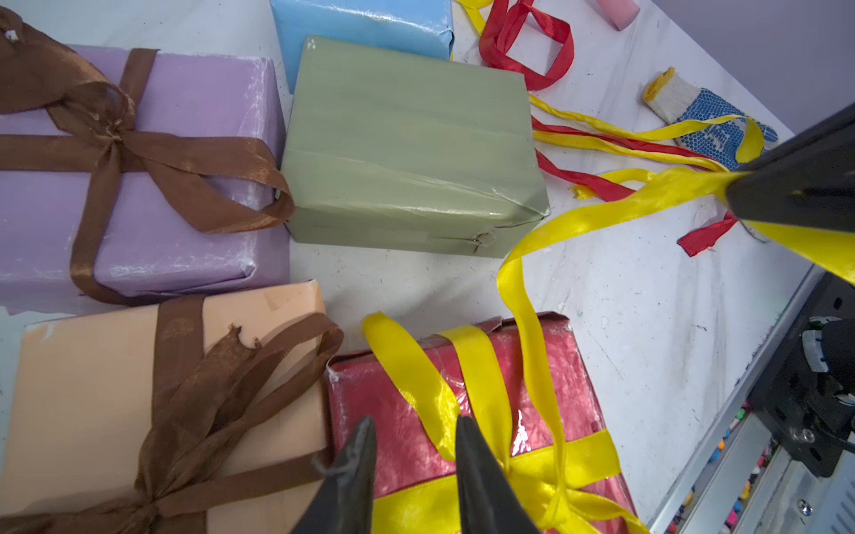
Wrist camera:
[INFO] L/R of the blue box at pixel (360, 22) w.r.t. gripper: left
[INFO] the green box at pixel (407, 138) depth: 7.9 inches
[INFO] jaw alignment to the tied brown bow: 6.0 inches to the left, then 2.9 inches up
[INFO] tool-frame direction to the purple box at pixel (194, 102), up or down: up
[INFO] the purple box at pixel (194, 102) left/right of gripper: left
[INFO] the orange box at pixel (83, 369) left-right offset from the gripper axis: 5.9 inches to the left
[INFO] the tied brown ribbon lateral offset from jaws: 4.0 inches to the left
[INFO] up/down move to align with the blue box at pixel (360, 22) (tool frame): 5.3 inches up
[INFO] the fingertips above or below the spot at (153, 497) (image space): above
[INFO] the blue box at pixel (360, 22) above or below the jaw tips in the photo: above
